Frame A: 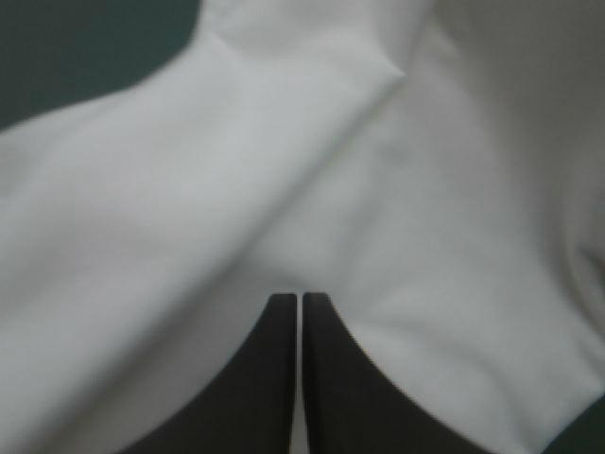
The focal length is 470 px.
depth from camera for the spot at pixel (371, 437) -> 0.061 m or so.
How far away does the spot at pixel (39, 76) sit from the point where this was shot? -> The depth is 0.146 m.
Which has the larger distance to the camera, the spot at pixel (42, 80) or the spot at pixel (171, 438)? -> It's the spot at pixel (42, 80).
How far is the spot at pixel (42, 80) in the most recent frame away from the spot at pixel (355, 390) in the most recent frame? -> Approximately 0.132 m.
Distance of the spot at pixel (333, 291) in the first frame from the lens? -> 0.156 m or so.
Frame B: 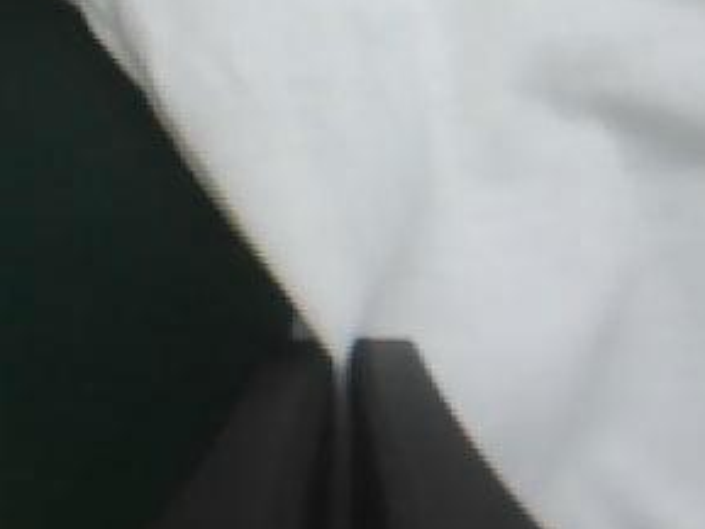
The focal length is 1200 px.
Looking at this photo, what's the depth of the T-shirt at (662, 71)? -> Maybe 0.181 m.
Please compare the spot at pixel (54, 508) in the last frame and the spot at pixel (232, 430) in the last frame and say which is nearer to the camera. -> The spot at pixel (232, 430) in the last frame is nearer.
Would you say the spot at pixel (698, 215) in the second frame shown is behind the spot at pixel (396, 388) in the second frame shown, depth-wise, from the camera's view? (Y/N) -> Y
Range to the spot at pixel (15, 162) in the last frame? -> Its depth is about 0.175 m.
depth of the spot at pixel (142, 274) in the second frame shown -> 0.176 m or so.
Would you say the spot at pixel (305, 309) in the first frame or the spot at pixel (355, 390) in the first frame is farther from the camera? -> It's the spot at pixel (305, 309) in the first frame.
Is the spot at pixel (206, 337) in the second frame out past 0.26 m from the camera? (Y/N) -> N
